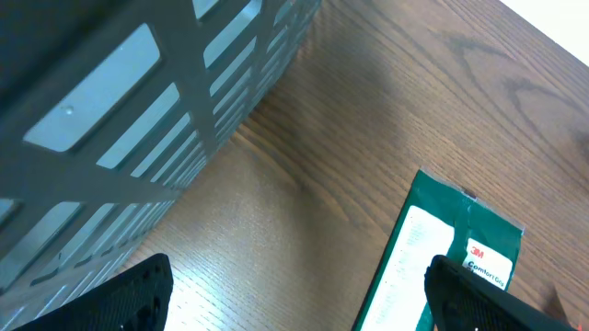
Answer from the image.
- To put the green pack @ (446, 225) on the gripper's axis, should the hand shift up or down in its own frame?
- Down
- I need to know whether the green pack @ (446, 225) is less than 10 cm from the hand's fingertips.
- No
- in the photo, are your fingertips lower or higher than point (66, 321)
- Higher
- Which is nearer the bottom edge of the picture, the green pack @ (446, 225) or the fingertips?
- The fingertips
